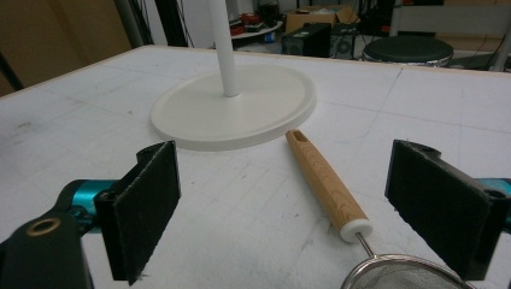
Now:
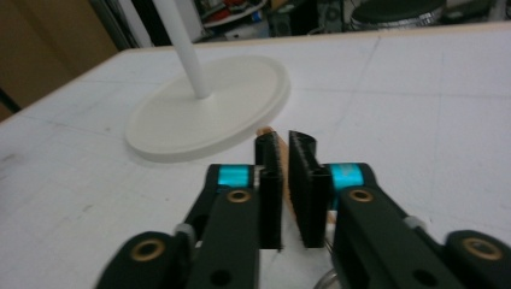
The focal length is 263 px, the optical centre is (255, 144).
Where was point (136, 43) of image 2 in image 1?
[152, 42]
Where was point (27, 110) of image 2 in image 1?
[44, 84]
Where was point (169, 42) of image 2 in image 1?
[186, 45]
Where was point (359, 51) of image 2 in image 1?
[383, 77]
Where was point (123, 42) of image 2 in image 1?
[139, 39]
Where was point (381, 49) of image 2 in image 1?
[403, 79]
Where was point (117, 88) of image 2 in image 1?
[140, 77]
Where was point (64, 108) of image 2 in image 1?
[84, 88]
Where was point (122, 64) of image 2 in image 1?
[145, 56]
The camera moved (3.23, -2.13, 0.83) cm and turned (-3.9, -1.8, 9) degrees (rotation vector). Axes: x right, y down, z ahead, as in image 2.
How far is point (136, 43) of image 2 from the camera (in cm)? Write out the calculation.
In image 1: (152, 42)
Lens distortion: small
Without the rotation = (152, 42) rotated by (3.9, 1.8, -9) degrees = (143, 40)
Shift in x = 143 - 136 = 7 px, too small to triangulate
Estimated depth ≈ 162.2 cm
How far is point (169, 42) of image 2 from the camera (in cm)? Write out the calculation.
In image 1: (186, 45)
Lens distortion: small
Without the rotation = (186, 45) rotated by (3.9, 1.8, -9) degrees = (177, 37)
Shift in x = 177 - 169 = 8 px, too small to triangulate
Estimated depth ≈ 142.2 cm
